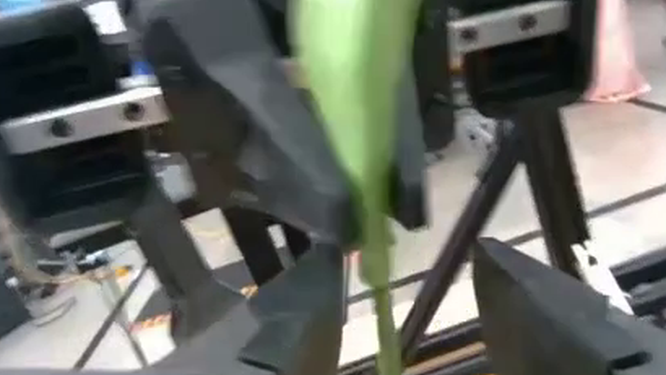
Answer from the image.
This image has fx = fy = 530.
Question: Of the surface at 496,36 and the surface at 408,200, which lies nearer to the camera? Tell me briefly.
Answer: It looks like the surface at 408,200 is nearer.

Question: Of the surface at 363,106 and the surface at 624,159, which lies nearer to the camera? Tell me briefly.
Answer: It looks like the surface at 363,106 is nearer.

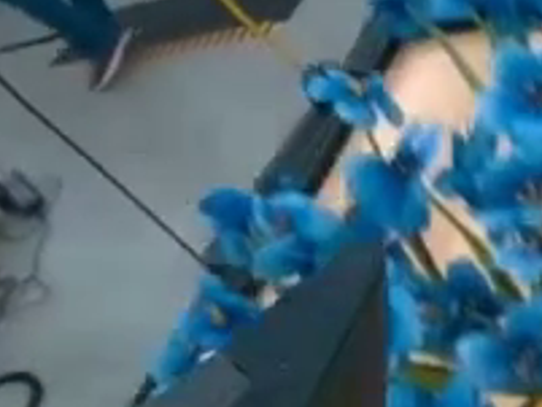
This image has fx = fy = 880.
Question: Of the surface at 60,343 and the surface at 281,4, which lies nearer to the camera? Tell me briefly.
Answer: It looks like the surface at 60,343 is nearer.

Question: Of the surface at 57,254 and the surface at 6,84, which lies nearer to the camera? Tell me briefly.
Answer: It looks like the surface at 57,254 is nearer.

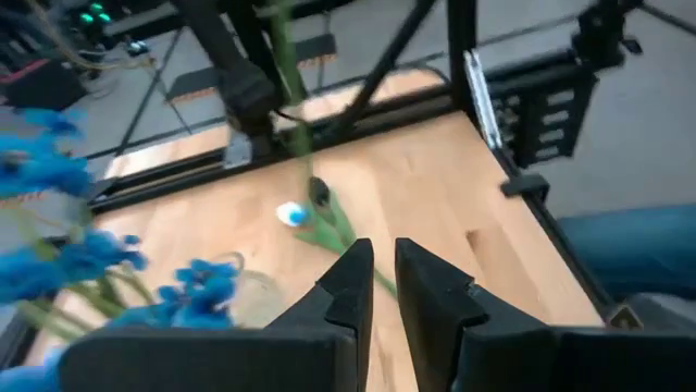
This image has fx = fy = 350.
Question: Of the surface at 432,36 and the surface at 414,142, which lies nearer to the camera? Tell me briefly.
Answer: It looks like the surface at 414,142 is nearer.

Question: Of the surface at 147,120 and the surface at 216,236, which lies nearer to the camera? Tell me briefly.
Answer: It looks like the surface at 216,236 is nearer.

